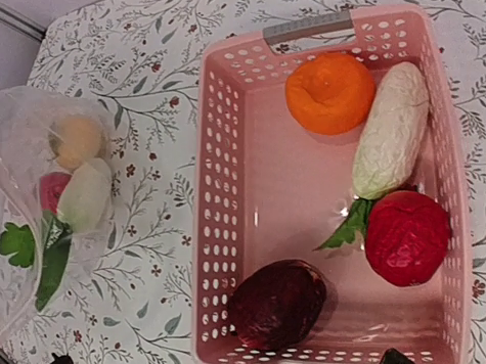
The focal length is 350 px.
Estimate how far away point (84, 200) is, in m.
0.387
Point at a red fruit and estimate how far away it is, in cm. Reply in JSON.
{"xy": [408, 231], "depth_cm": 22.0}
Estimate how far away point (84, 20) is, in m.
0.585
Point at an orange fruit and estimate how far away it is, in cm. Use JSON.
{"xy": [330, 88], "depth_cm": 27.9}
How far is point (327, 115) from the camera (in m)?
0.280
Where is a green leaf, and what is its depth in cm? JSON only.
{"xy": [356, 221], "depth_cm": 27.1}
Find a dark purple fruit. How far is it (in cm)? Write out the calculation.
Pixel: (274, 308)
Edge pixels: (235, 327), (325, 282)
Span in pixels = sqrt((325 - 235)**2 + (327 - 282)**2) = 101 px
Physical span ~ 8.0 cm
Distance = focal length * physical span / span in pixels = 350 * 8.0 / 101 = 27.7 cm
